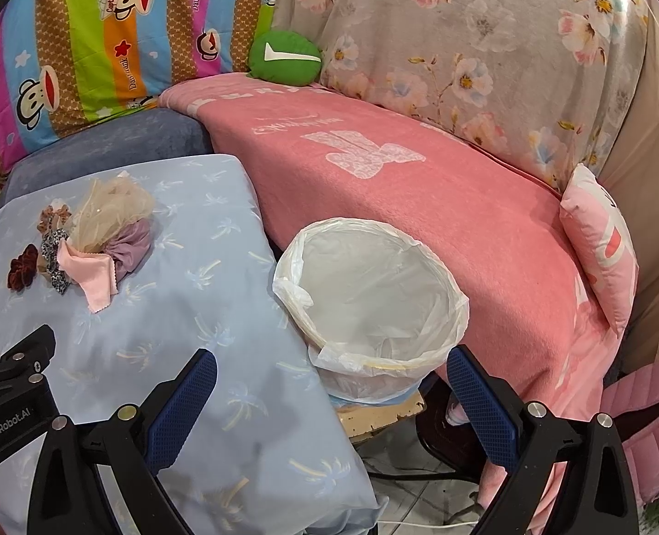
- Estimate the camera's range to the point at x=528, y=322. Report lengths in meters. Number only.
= 0.336
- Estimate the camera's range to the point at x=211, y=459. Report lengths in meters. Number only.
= 0.188
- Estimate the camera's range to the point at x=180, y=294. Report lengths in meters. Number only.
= 0.303
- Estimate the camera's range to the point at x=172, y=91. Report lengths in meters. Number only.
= 0.851
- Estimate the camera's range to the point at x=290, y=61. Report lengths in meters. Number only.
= 1.040
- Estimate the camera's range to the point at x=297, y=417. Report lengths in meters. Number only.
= 0.233
